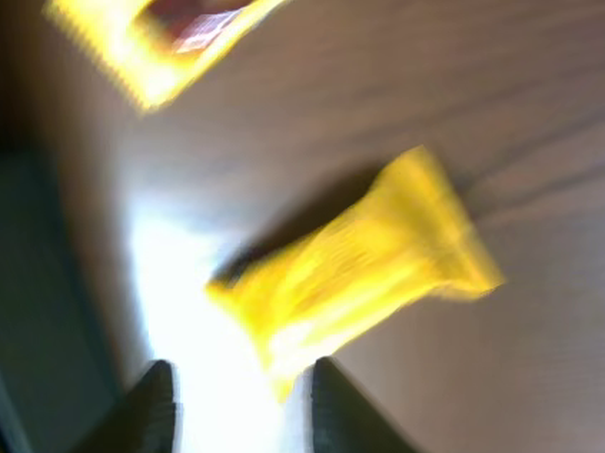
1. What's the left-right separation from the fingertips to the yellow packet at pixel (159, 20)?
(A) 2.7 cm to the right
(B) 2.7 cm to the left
B
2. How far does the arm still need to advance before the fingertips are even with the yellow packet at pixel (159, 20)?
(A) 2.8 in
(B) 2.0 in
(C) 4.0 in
C
